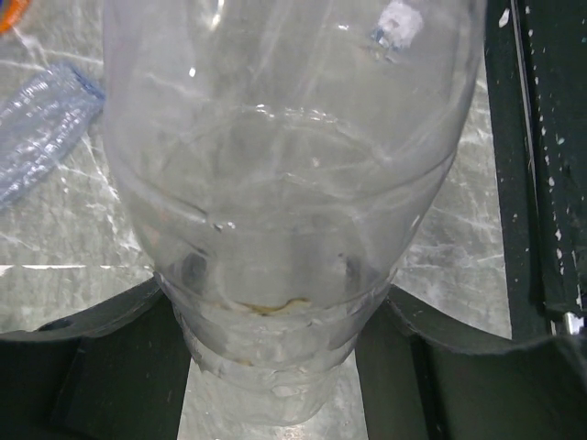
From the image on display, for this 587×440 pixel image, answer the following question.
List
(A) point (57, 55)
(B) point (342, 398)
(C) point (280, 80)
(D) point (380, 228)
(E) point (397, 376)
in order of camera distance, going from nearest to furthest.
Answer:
(E) point (397, 376) → (B) point (342, 398) → (D) point (380, 228) → (C) point (280, 80) → (A) point (57, 55)

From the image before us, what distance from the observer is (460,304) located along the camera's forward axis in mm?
250

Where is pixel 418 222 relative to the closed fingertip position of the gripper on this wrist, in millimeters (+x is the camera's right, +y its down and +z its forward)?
(103, -18, 126)

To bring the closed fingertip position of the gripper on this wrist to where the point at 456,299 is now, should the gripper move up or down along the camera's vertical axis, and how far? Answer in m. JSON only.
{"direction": "down", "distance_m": 0.037}

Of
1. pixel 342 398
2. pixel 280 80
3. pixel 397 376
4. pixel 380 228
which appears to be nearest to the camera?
pixel 397 376

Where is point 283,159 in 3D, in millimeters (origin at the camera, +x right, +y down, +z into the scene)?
(-7, -51, 289)

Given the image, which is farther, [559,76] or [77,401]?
[559,76]

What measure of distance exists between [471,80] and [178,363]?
0.298 metres

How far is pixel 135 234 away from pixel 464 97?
0.292 metres

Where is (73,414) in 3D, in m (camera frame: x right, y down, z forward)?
(-0.040, 0.035, 0.065)

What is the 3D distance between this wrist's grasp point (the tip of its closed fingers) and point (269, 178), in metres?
0.146

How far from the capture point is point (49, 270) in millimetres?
309

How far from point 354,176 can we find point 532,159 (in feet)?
0.431

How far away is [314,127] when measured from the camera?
291 millimetres

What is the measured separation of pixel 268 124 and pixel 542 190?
21.2 centimetres

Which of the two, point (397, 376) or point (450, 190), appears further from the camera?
point (450, 190)

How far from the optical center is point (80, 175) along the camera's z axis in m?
0.323

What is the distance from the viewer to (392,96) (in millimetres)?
286

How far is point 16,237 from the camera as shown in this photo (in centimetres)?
32.1

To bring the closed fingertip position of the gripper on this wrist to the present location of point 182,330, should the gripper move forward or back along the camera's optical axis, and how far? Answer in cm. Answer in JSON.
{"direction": "back", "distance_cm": 2.9}

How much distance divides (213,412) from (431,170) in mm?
247

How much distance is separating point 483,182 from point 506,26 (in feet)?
0.443

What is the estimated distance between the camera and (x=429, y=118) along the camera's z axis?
0.285m

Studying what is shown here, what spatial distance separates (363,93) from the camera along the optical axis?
29.0cm

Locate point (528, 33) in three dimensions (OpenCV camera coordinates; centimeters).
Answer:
(18.6, -14.9, 28.0)

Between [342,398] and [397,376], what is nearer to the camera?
[397,376]

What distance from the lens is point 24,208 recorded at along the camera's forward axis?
32.6 cm
